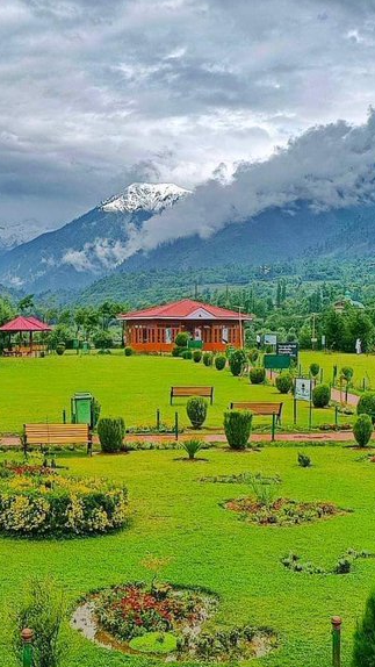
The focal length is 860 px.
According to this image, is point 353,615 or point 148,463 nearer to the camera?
point 353,615

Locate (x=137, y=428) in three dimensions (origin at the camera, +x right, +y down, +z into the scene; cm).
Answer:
(-156, 299, 2686)

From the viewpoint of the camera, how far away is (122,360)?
55934mm

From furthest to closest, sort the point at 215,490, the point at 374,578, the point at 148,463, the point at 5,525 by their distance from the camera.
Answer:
1. the point at 148,463
2. the point at 215,490
3. the point at 5,525
4. the point at 374,578

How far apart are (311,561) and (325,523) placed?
2553 millimetres

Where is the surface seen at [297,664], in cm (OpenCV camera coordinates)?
(110, 330, 842)

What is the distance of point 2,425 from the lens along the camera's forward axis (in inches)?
1066

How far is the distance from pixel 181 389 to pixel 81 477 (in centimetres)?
1493

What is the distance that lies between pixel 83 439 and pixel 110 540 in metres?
9.68

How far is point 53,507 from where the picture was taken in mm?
13777

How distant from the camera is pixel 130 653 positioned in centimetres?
878

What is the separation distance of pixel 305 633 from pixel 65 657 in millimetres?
2669

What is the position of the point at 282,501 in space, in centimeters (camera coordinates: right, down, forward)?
(180, 319, 1625)

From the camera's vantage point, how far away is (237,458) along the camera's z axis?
21.8 meters

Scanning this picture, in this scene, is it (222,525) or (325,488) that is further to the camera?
(325,488)

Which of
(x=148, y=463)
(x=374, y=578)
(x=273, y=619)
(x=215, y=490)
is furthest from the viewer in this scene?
(x=148, y=463)

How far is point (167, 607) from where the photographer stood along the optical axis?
32.7 feet

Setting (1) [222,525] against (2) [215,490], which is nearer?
(1) [222,525]

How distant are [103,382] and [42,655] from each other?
34.6 meters

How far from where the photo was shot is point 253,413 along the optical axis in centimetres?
2542

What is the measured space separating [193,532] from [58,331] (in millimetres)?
60846

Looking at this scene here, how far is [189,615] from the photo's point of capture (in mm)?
9887

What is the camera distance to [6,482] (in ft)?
48.8
